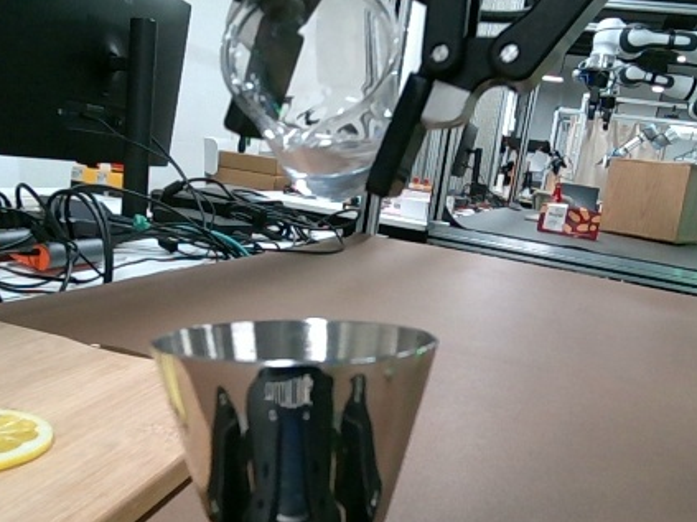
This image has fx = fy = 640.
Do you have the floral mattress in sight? no
How far is point (51, 366) from me, looking through this camera (millimeters)? Number only. 389
I'd like the distance from the camera to point (605, 499). Use millimeters. Number only. 350
